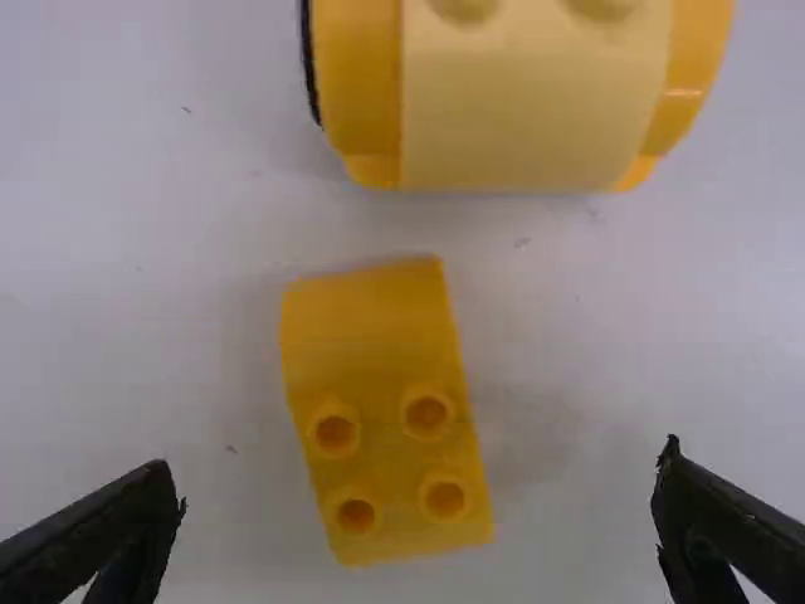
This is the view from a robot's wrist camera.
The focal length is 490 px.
- range to the loose yellow block from gripper tips: 2 cm.
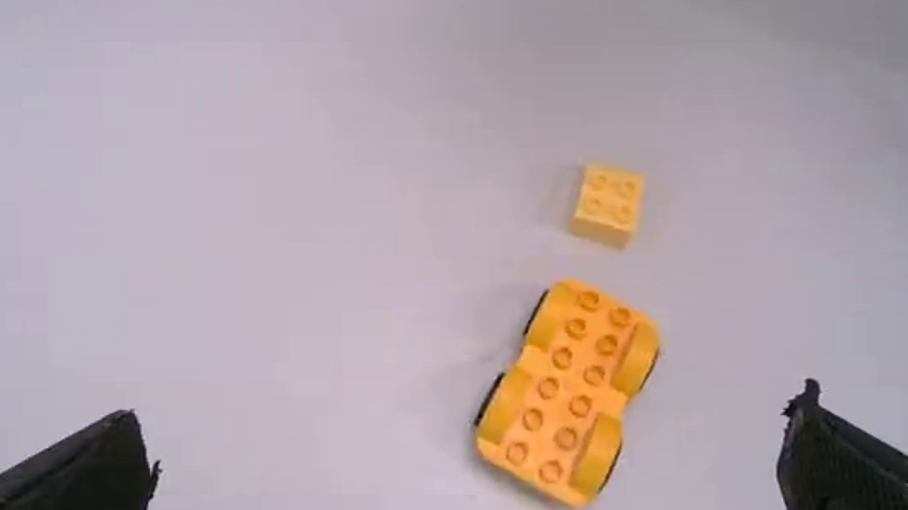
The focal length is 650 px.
- range to the small yellow block from gripper tips: 26 cm.
